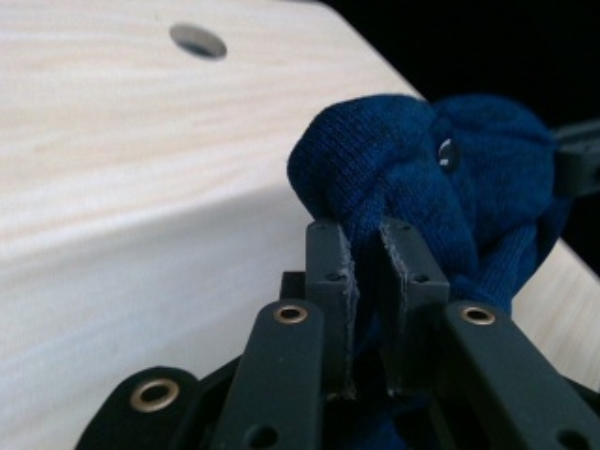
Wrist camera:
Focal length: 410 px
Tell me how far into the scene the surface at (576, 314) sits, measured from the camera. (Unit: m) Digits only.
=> 0.357
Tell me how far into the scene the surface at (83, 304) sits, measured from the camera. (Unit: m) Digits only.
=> 0.193
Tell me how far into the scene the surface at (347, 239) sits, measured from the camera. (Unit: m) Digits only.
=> 0.106
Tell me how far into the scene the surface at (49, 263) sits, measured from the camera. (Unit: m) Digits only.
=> 0.198
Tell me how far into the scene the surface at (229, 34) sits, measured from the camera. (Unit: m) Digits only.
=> 0.392
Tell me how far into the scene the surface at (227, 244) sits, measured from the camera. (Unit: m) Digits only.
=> 0.246
